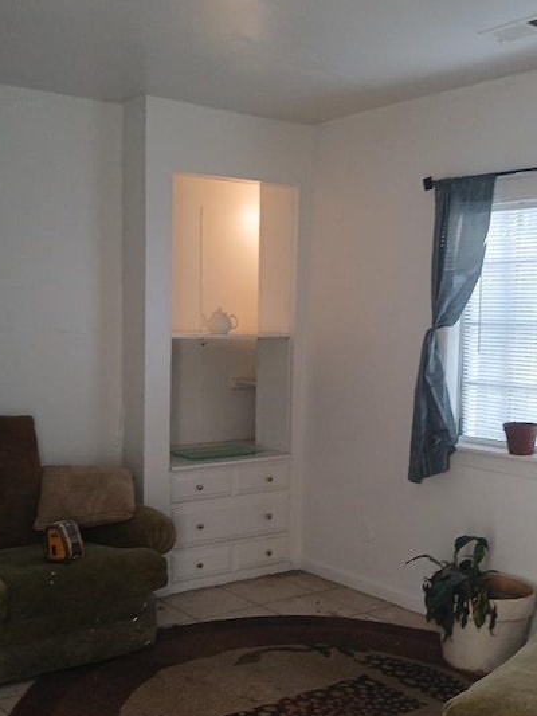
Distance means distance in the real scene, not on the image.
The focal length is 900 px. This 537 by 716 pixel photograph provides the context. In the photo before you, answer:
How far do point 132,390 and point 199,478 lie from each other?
0.57 meters

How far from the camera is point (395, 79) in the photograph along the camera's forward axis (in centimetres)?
405

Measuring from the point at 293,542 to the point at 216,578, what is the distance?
0.54m

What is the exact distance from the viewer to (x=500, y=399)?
13.6ft

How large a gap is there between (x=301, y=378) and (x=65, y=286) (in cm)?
139

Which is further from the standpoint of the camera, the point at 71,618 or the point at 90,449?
the point at 90,449

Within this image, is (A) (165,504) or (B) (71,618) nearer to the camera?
(B) (71,618)

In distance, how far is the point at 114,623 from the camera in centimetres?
366

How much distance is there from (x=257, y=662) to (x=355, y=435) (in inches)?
56.2

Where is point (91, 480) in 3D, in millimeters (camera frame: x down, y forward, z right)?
(558, 4073, -806)

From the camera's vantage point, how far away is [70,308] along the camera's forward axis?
4.51 metres

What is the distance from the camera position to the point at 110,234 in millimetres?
4629

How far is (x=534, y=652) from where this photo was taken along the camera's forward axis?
2.79 meters

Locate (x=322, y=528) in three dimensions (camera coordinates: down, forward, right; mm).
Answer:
(942, 4951, 300)

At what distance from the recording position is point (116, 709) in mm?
3237

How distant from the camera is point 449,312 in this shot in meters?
4.16

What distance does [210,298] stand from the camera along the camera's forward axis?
5240 millimetres

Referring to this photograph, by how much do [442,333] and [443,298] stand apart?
0.18 meters

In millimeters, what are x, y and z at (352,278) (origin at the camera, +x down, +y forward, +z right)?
(-410, 4763, 436)

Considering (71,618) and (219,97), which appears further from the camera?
(219,97)

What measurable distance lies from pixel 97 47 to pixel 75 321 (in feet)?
4.64
